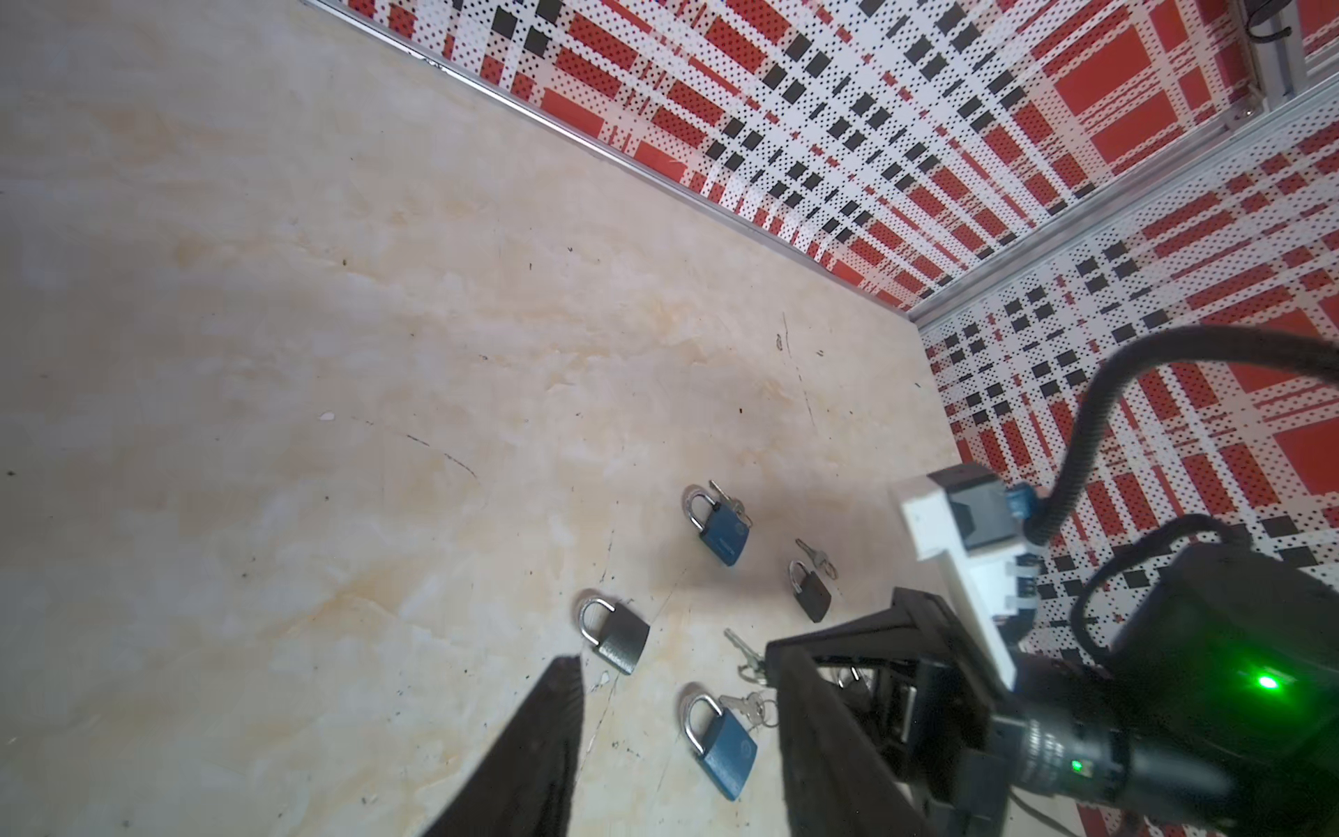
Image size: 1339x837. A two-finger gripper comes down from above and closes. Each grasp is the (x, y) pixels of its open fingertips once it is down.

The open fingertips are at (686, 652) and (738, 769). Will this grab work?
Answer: No

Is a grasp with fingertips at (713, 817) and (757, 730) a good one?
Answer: Yes

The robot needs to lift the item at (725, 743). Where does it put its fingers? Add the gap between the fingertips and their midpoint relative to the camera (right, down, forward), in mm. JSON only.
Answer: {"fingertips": [[689, 781], [735, 699]], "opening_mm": 60, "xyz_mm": [24, 210, 327]}

